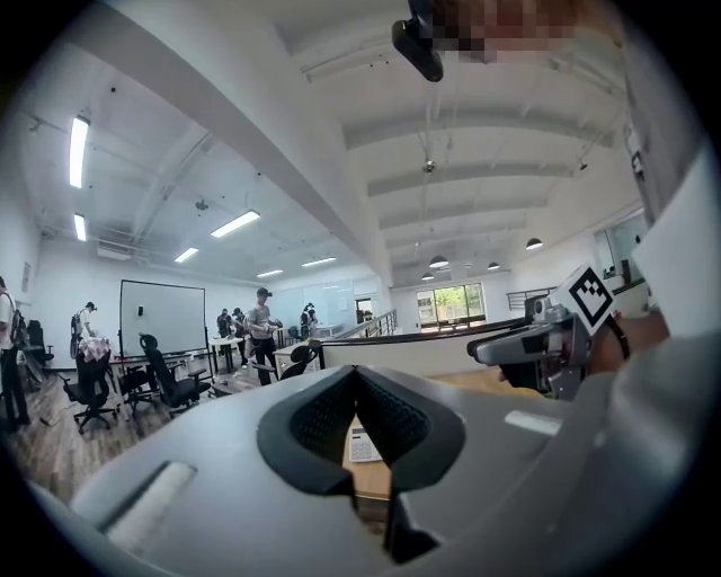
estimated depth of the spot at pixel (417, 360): 105.1 centimetres
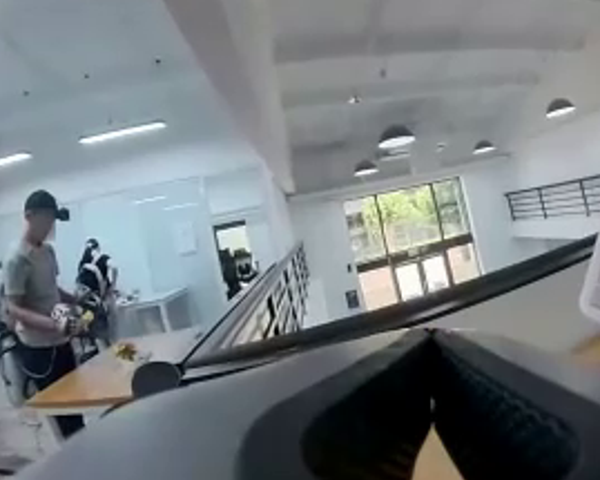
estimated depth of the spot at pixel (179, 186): 562.7 centimetres
